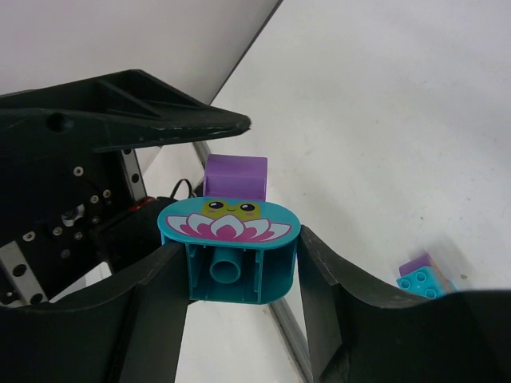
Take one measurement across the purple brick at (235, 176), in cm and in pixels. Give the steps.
True size ≈ 3.2 cm
Opposite edges: (205, 174), (267, 179)
Size in pixels = √((267 − 205)² + (179 − 174)²) = 62 px
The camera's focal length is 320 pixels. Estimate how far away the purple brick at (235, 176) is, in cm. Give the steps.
Distance from the camera = focal length × true size ÷ size in pixels = 320 × 3.2 ÷ 62 = 16.5 cm
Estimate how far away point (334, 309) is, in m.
0.081
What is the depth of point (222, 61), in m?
0.714
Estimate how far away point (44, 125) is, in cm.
12.6
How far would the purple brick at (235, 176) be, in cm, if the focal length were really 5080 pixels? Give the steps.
Distance from the camera = focal length × true size ÷ size in pixels = 5080 × 3.2 ÷ 62 = 262.2 cm
